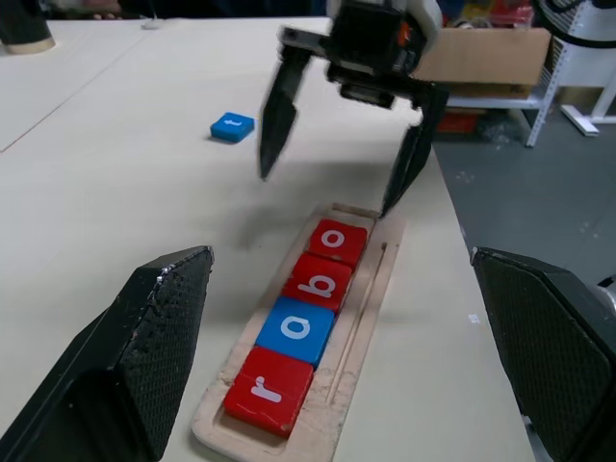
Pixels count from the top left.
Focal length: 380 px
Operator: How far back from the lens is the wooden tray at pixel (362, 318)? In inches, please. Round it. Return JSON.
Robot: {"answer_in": 8}
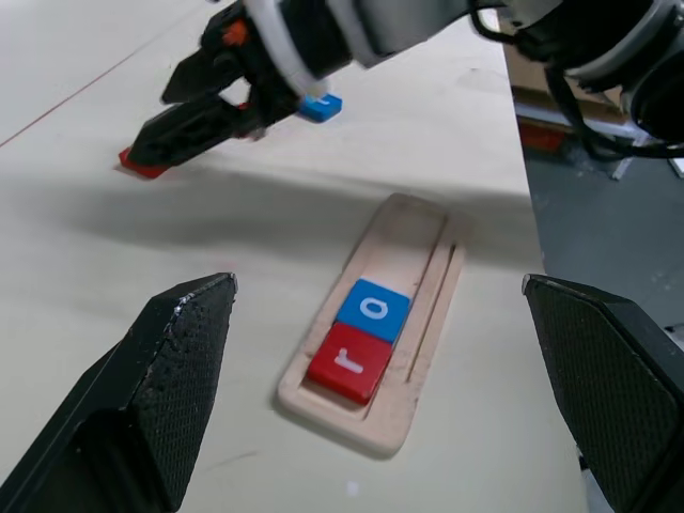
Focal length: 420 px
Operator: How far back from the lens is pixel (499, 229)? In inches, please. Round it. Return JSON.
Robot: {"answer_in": 11}
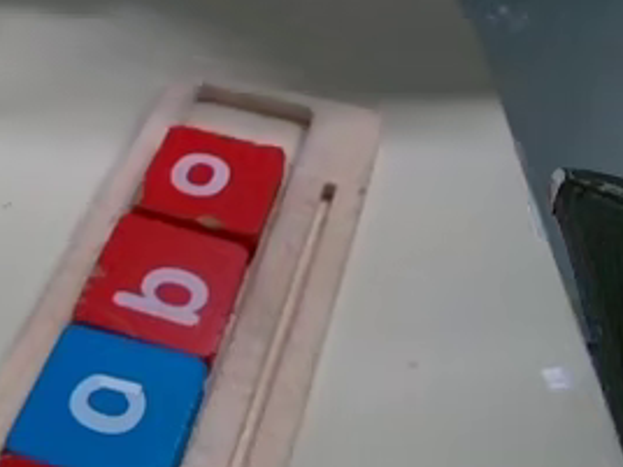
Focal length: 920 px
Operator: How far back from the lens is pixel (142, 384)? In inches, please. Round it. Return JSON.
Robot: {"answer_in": 7}
